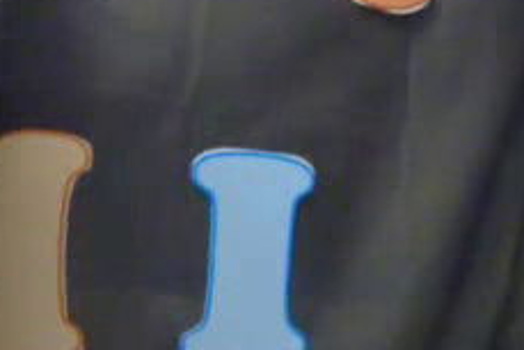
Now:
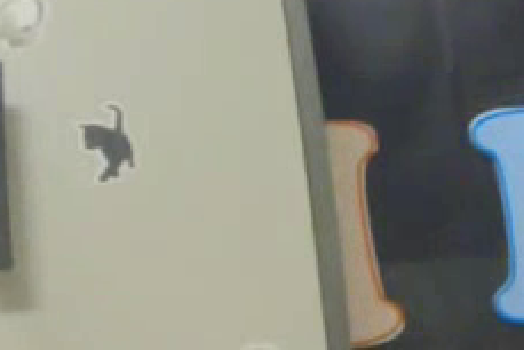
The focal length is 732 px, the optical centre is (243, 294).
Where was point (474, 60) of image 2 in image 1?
[217, 95]
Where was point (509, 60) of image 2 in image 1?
[253, 101]
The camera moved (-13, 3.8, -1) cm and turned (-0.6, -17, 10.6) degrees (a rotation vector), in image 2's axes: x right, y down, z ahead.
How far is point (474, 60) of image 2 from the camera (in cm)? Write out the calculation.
Match in image 1: (217, 95)
Lens distortion: too large to triangulate
Depth by eye ≈ 90.3 cm
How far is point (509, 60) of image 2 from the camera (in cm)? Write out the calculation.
Match in image 1: (253, 101)
Lens distortion: too large to triangulate
Depth by eye ≈ 90.2 cm
